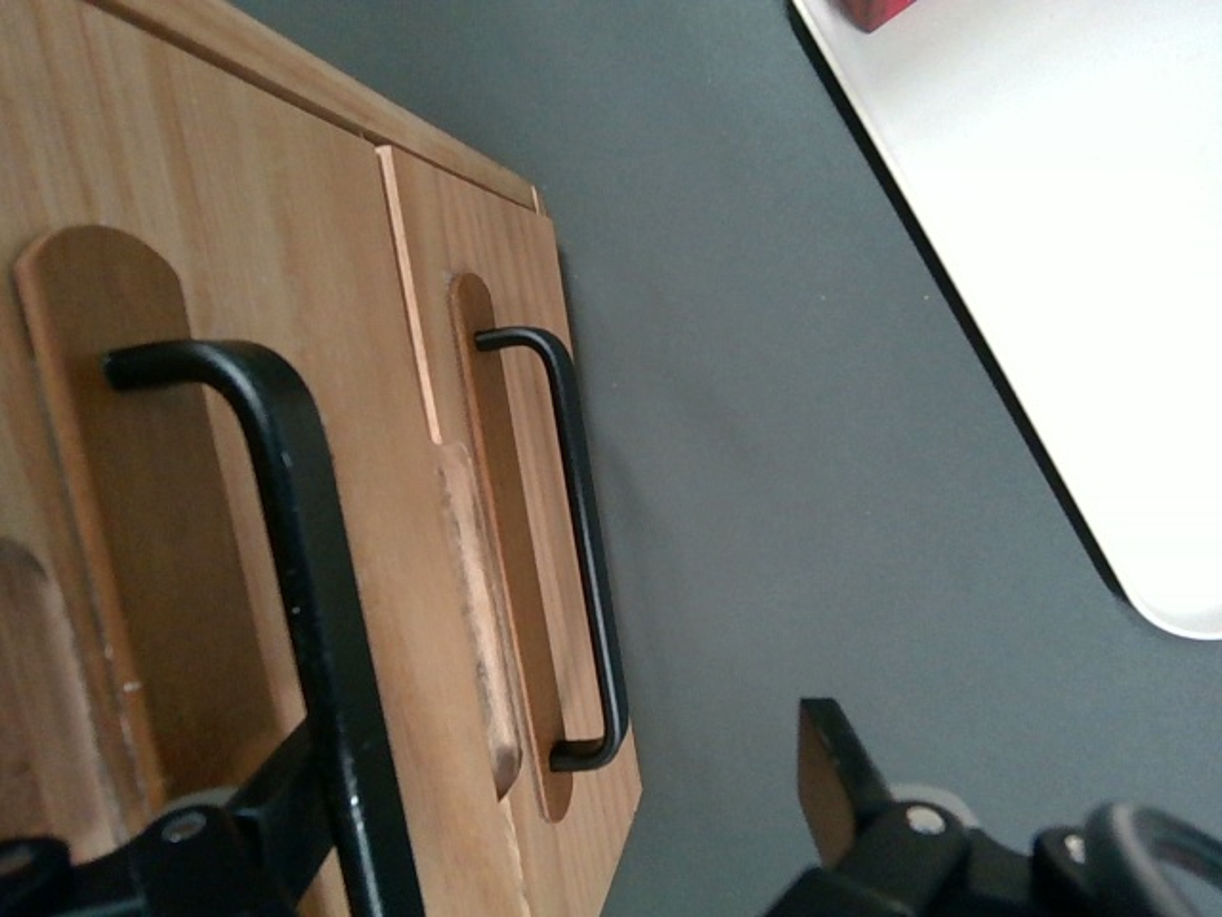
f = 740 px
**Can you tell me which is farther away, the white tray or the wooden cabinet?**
The white tray.

